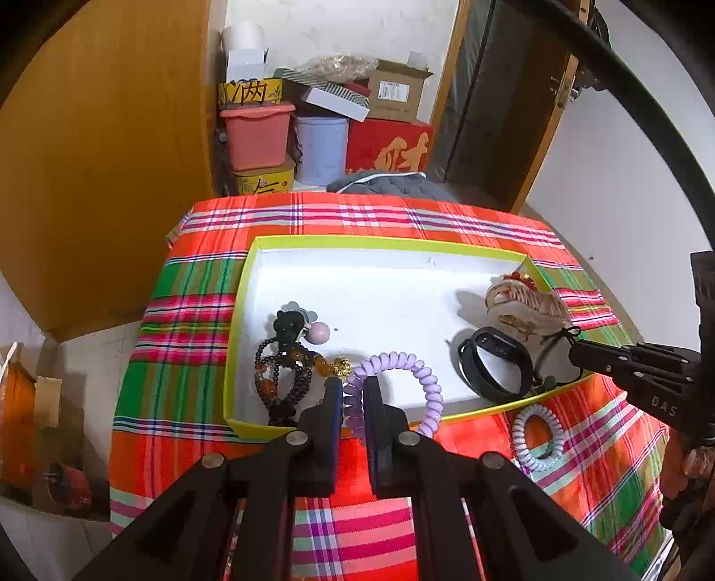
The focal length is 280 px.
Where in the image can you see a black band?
[496, 362]

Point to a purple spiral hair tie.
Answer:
[416,371]

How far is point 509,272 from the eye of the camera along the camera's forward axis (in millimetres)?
272

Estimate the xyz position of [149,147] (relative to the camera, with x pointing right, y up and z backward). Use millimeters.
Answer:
(-423, 339, -370)

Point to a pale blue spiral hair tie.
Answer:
(536, 438)

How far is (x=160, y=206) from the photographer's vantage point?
1.593ft

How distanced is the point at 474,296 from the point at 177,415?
265 mm

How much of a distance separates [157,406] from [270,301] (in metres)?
0.118

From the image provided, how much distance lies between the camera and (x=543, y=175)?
1419 mm

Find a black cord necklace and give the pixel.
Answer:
(554, 353)

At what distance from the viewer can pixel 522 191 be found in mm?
977

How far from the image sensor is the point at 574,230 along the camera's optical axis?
4.387ft

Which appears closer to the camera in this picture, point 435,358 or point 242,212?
point 435,358

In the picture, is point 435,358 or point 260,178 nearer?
point 435,358

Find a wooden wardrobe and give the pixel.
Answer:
(112,157)

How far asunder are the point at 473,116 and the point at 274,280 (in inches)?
74.41

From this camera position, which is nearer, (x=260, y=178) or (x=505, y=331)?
(x=505, y=331)

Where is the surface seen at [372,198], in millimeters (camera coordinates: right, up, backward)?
(24, 147, -337)

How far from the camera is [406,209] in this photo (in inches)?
13.03

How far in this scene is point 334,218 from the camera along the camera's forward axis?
0.296 m

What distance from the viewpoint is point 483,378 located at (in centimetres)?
17.1

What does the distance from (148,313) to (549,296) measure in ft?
1.127
